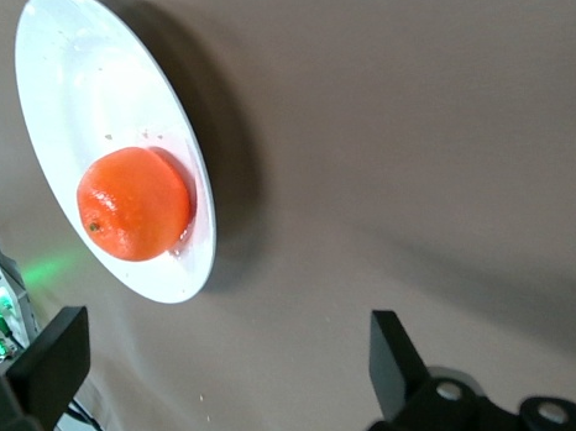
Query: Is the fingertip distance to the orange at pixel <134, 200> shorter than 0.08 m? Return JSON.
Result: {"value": false}
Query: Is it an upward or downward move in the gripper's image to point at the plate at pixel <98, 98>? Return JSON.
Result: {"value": "up"}
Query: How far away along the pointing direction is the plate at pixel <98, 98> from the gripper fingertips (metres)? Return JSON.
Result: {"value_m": 0.202}
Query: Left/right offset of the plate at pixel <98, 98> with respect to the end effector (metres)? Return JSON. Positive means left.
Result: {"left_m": 0.111}
